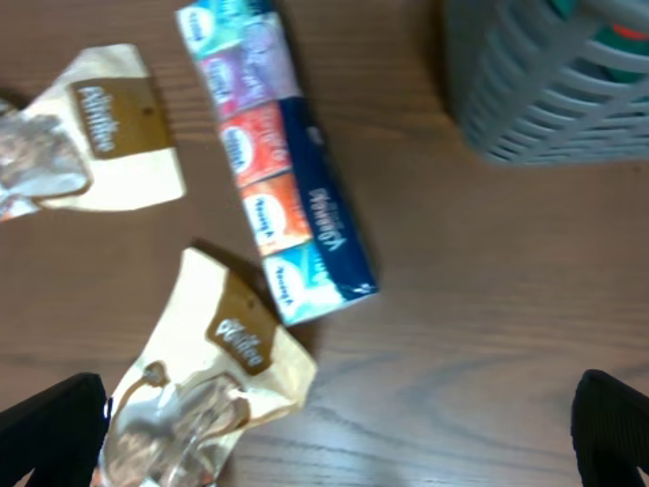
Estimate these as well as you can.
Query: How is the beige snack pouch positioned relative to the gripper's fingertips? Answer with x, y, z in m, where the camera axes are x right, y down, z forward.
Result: (-0.080, 0.082, 0.247)
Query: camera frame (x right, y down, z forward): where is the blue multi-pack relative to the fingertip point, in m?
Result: (-0.019, -0.083, 0.221)
